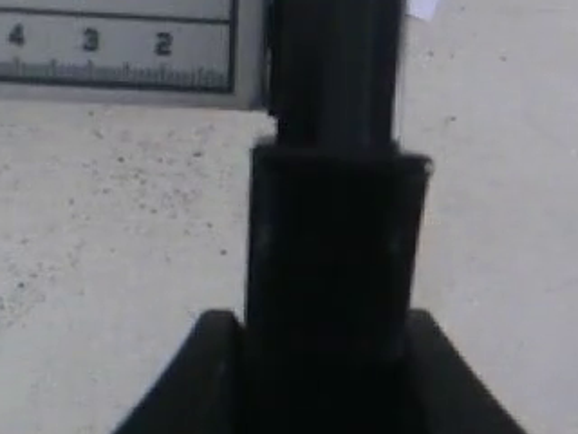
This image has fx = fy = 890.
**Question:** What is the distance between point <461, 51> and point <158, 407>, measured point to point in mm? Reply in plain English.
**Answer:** It's about 81 mm.

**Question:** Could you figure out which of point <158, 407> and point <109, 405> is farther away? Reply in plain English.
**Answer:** Point <109, 405> sits farther back.

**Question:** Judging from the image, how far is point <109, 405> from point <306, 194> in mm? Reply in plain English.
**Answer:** About 82 mm.

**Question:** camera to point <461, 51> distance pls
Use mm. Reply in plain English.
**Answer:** 143 mm, roughly.

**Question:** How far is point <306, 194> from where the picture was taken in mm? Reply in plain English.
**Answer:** The camera is 96 mm from point <306, 194>.

